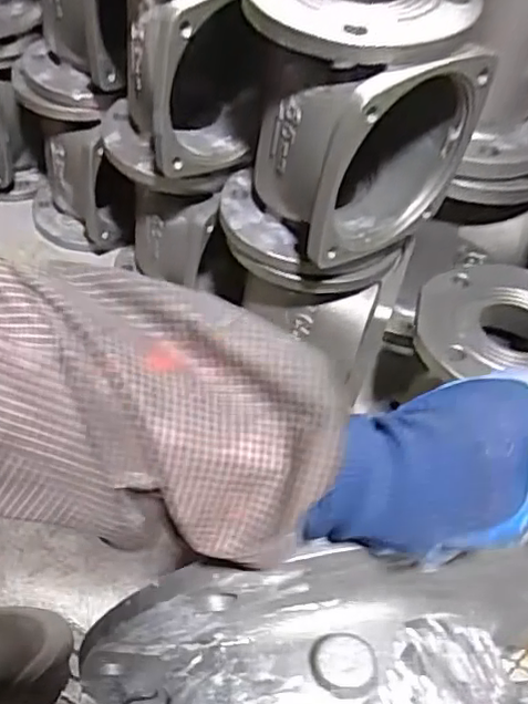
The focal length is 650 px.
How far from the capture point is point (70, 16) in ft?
2.666

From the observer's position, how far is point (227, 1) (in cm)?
62.3

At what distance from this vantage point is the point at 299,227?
2.278 feet

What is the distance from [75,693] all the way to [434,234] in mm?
638

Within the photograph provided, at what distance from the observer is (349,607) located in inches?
13.64

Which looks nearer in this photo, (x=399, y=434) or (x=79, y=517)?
(x=79, y=517)

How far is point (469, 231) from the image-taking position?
0.843 metres

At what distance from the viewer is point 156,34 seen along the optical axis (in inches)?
25.73

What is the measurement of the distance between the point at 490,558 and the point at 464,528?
85 millimetres

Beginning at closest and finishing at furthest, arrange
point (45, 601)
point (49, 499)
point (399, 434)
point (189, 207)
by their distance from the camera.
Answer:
point (49, 499)
point (399, 434)
point (45, 601)
point (189, 207)

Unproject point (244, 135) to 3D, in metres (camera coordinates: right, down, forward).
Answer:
(-0.029, -0.208, 0.761)

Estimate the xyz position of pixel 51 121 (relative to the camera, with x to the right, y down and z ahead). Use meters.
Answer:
(-0.271, -0.273, 0.882)

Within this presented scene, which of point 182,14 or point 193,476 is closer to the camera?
point 193,476

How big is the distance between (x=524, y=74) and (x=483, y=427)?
1.842 ft

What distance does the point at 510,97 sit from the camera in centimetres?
78.6

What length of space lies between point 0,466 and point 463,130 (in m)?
0.529

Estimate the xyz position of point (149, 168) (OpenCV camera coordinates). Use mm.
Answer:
(-126, -179, 745)

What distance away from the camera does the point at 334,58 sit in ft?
1.867

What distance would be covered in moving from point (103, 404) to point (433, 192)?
19.13 inches

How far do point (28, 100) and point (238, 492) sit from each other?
2.458ft

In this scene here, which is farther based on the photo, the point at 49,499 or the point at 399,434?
the point at 399,434

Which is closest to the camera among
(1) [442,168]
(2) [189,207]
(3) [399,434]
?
(3) [399,434]

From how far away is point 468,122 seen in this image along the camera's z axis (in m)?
0.647
